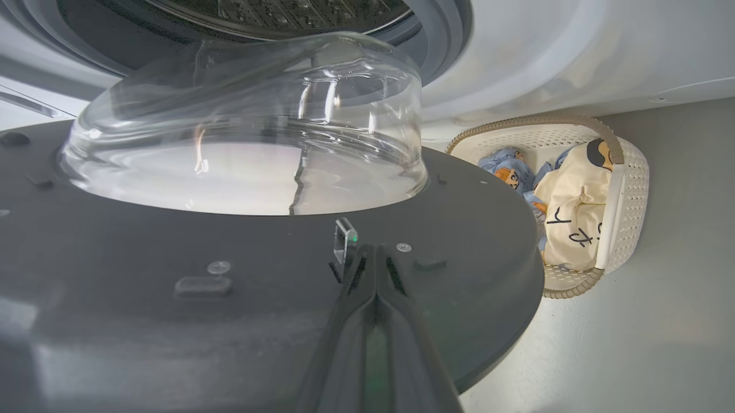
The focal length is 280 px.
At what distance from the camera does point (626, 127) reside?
37.5cm

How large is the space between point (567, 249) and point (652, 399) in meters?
0.225

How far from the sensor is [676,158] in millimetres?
328

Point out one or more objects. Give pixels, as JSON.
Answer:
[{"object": "latch hook", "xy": [343, 237]}, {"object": "clear glass bowl", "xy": [247, 137]}]

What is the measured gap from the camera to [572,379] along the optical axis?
1.475 feet

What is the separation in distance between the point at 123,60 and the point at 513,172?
536 mm

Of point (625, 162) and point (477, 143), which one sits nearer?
point (625, 162)

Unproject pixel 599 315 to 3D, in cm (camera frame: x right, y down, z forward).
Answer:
(35.3, 16.9, 41.7)

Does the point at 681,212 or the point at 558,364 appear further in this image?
the point at 558,364

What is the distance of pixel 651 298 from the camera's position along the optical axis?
0.356 metres

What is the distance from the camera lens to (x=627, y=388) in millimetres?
378

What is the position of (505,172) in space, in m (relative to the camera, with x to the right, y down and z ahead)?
(0.242, -0.056, 0.491)

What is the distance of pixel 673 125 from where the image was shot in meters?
0.328

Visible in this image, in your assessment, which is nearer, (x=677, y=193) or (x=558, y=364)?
(x=677, y=193)

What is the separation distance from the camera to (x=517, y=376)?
547 millimetres

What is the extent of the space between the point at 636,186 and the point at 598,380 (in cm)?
31.0

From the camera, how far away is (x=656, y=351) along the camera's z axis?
1.145 ft

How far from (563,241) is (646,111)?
7.84 inches
